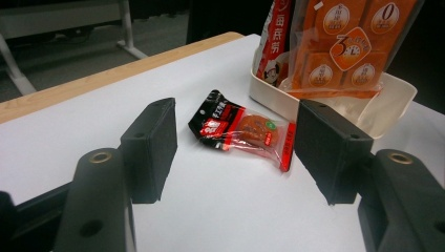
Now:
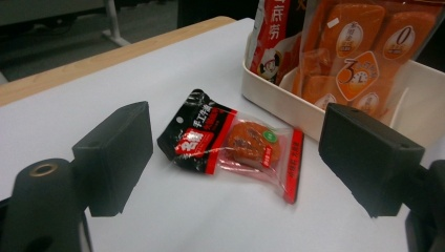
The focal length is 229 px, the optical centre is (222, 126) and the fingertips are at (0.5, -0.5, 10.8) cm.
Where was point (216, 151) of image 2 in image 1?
[231, 134]
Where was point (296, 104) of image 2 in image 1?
[292, 103]
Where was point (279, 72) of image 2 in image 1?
[279, 79]
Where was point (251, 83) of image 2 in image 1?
[257, 87]
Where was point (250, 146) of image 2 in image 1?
[255, 131]
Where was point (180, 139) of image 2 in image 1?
[203, 125]
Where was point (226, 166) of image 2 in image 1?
[237, 145]
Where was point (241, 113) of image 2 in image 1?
[249, 109]
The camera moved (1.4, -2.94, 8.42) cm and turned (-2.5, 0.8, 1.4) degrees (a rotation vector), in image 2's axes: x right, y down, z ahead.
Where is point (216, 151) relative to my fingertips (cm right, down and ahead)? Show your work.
Same point in image 1: (231, 134)
Lens distortion: small
Corrected for the turn = (231, 134) rotated by (2.5, -0.8, -1.4) degrees = (228, 124)
Parallax in y = 124 − 151 = -27 px
Pixels from centre = 124 − 126 = -2 px
Depth = (focal length × move down − pixels from centre × move ahead) / parallax = (229 × (-2.94) − (-2) × 8.42) / (-27) = (-673.26 − (-16.84)) / (-27) = -656.42 / (-27) = 24.3 cm
Right of the camera = (x − centre x) × depth / focal length = (216 − 222) × 24.3 / 229 = -0.6 cm
Down from the camera = (y − centre y) × depth / focal length = (151 − 126) × 24.3 / 229 = 2.7 cm
Offset = (right, down, depth) − fingertips = (-0.6, 2.7, 24.3) − (0.5, -0.5, 10.8) = (-1.1, 3.2, 13.5) cm
Would the fingertips close on that exact spot? no
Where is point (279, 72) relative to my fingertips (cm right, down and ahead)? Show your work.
Same point in image 1: (279, 79)
Lens distortion: small
Corrected for the turn = (279, 79) rotated by (2.5, -0.8, -1.4) degrees = (275, 67)
Parallax in y = 67 − 72 = -5 px, too small to triangulate
Depth ≈ 31.4 cm
Right of the camera = (x − centre x) × depth / focal length = (279 − 222) × 31.4 / 229 = 7.8 cm
Down from the camera = (y − centre y) × depth / focal length = (72 − 126) × 31.4 / 229 = -7.4 cm
Offset = (right, down, depth) − fingertips = (7.8, -7.4, 31.4) − (0.5, -0.5, 10.8) = (7.3, -6.9, 20.6) cm
Would the fingertips close on that exact spot? no
